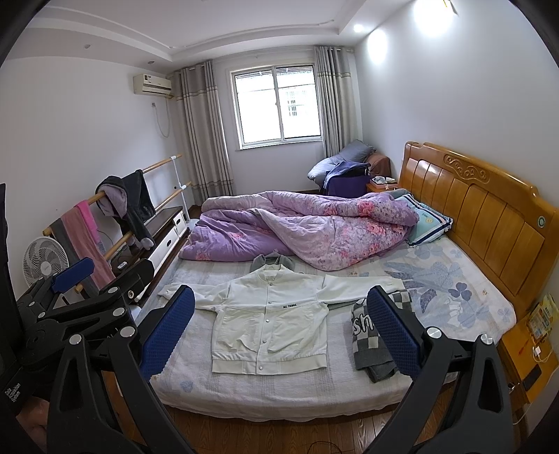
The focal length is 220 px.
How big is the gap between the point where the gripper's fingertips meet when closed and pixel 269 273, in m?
1.069

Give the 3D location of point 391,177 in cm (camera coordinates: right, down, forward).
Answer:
(150.7, -65.6, 252.7)

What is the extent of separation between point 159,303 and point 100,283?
0.757 m

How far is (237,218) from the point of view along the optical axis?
165.4 centimetres

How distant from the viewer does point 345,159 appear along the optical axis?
2.853 meters

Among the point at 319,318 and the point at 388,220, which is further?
the point at 388,220

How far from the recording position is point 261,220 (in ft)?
5.051

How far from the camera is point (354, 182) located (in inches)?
100.00

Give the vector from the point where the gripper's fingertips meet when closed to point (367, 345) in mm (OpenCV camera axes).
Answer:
(332, 413, 542)

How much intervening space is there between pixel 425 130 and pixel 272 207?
1.699 m

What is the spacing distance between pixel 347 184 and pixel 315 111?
5.417 ft

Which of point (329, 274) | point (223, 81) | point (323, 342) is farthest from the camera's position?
point (223, 81)

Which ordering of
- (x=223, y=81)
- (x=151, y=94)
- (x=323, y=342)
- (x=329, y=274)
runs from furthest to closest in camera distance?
(x=223, y=81), (x=151, y=94), (x=329, y=274), (x=323, y=342)

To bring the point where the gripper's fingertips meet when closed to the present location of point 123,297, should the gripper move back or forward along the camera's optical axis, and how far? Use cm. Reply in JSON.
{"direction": "back", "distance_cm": 2.7}

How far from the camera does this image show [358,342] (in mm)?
700

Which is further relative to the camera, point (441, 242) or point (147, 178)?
point (147, 178)

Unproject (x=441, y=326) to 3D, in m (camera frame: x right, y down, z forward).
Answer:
(0.737, 0.452, 0.683)

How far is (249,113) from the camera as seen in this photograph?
3317 millimetres

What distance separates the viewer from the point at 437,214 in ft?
4.330

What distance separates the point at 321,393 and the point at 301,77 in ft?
13.135

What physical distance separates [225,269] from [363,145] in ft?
8.929

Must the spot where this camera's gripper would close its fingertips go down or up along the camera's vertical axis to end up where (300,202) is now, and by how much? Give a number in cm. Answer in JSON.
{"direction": "up", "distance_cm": 23.1}

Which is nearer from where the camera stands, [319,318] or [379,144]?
[319,318]

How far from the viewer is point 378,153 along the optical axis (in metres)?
2.735

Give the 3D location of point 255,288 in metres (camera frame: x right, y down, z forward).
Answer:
(-0.127, 0.331, 1.106)

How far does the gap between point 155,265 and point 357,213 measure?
6.610 feet

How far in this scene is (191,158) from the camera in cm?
342.6
